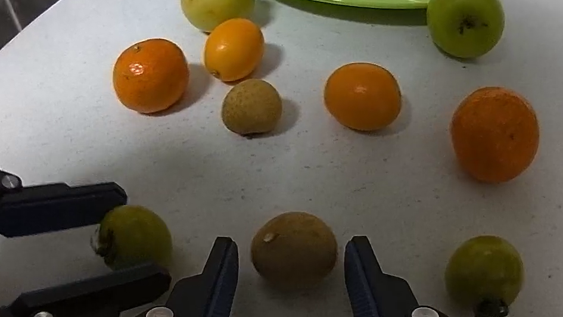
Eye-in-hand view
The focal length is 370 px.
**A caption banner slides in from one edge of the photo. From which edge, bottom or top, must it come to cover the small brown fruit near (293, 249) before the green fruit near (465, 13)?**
bottom

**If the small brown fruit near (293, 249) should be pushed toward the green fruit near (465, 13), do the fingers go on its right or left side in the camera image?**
left

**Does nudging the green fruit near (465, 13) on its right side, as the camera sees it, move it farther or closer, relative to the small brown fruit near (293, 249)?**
closer

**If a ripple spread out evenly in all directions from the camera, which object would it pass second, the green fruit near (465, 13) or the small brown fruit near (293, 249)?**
the green fruit

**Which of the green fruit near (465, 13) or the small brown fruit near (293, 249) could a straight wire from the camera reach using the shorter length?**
the small brown fruit

